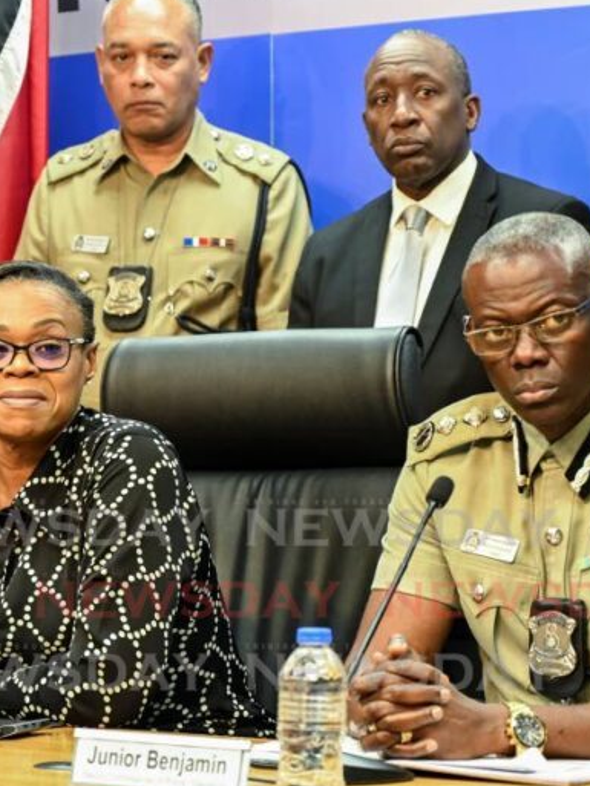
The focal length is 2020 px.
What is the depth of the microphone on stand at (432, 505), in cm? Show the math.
Edge pixels: (451, 478), (347, 678)
Actual size ≈ 26.1 cm
Apparent size = √((451 − 347)² + (678 − 478)²) = 225 px
Depth = focal length × actual size ÷ apparent size = 2020 × 26.1 ÷ 225 = 234.3 cm
